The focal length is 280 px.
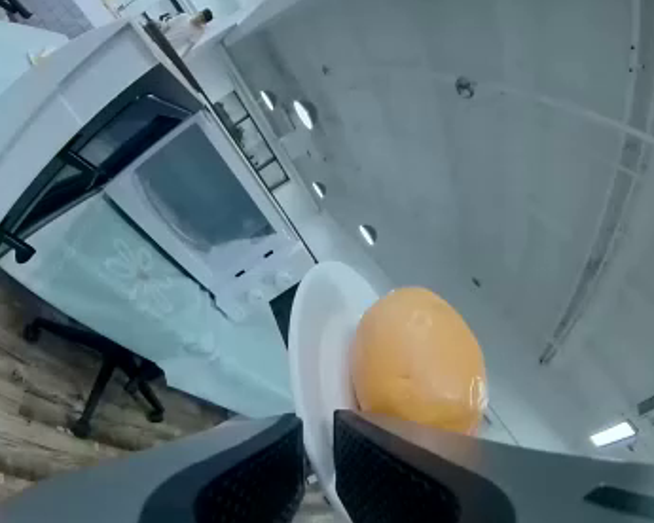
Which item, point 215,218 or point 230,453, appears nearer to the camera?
point 230,453

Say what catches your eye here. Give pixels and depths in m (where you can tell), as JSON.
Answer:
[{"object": "microwave", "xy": [186, 198], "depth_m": 0.535}, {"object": "food", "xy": [417, 359], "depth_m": 0.118}, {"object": "plate", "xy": [321, 338]}]

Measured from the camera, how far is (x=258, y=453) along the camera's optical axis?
0.231ft

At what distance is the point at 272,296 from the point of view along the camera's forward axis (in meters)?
0.649

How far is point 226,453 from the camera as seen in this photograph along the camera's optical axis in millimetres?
64

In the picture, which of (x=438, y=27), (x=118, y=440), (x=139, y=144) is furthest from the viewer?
(x=438, y=27)

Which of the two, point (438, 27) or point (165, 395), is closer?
point (165, 395)

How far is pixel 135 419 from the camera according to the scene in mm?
940

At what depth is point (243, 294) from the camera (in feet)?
2.079

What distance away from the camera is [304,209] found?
282.01 inches

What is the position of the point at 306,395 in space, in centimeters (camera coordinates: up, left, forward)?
(-5.2, 0.8, 10.3)

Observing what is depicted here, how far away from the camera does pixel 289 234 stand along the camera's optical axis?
0.633 metres

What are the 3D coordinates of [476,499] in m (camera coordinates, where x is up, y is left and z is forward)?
(-0.049, -0.032, 0.045)

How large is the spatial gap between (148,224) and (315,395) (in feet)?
1.749

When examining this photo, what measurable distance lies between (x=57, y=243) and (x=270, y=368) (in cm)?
54.8

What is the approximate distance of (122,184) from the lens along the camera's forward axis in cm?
44.2

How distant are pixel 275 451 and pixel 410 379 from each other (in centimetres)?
6.4

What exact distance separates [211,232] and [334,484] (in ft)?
1.898
